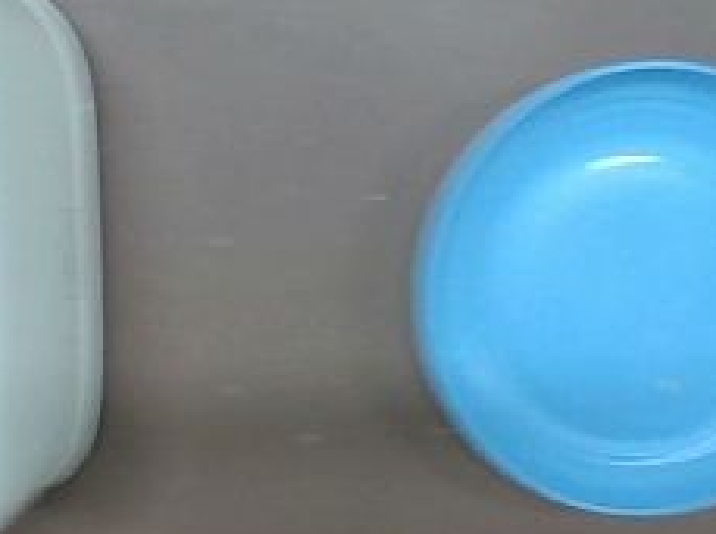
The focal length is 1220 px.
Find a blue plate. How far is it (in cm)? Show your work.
Pixel: (651, 282)
Edges: (650, 64), (650, 513)
Size in the image = 513 − 64 = 449 px
Real size ≈ 19.7 cm
Depth = focal length × real size ÷ size in the image = 1220 × 19.7 ÷ 449 = 53.5 cm
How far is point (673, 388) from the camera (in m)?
0.547
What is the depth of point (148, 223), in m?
0.547
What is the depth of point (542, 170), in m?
0.527
